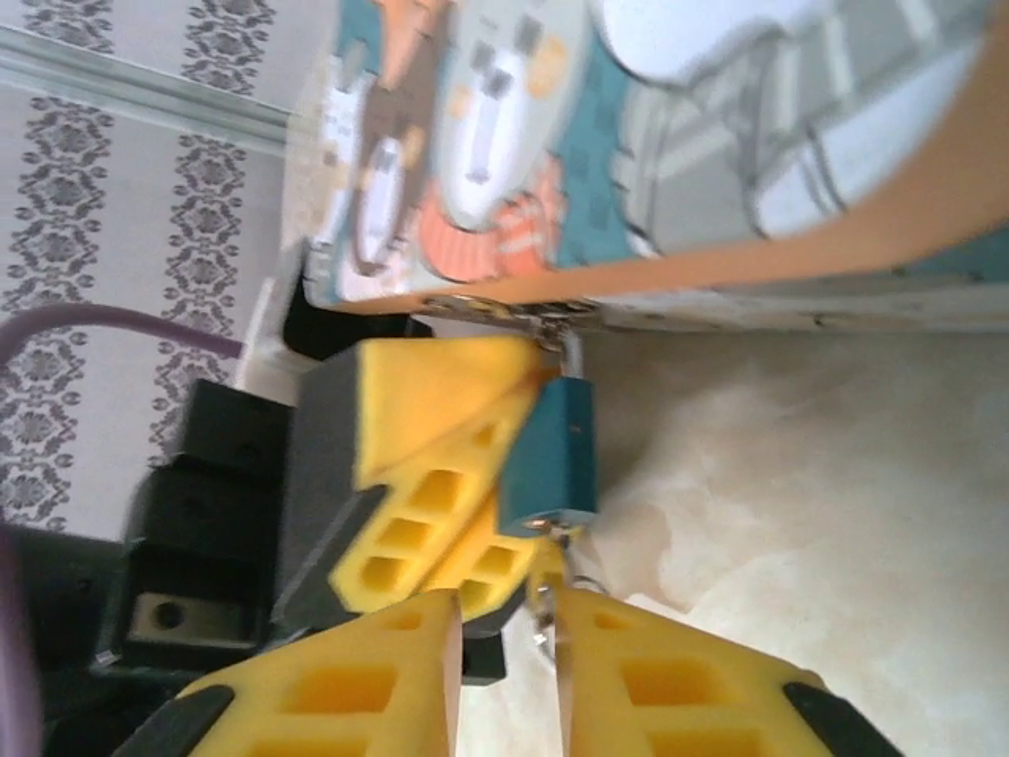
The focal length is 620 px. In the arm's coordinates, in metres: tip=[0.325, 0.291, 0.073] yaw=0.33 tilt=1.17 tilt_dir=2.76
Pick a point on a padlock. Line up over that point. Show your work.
Padlock: at (547, 473)
Where the gripper would land: (782, 590)
Gap right in the picture ≈ -0.006 m
Gap up in the picture ≈ 0.022 m
Picture right, in the arm's axes = (cos(yaw), sin(yaw)) = (cos(0.33), sin(0.33)) = (0.946, 0.324)
Picture up, in the arm's axes = (-sin(yaw), cos(yaw)) = (-0.324, 0.946)
Move = gap right × picture right + gap up × picture up = -0.006 × (0.946, 0.324) + 0.022 × (-0.324, 0.946) = (-0.013, 0.019) m
Goal = tip + move = (0.325, 0.291) + (-0.013, 0.019) = (0.312, 0.310) m
Distance to move = √((-0.013)² + 0.019²) = 0.023 m
Lined up before the move (within 0.02 m)? 0.023 ≥ 0.02, so no
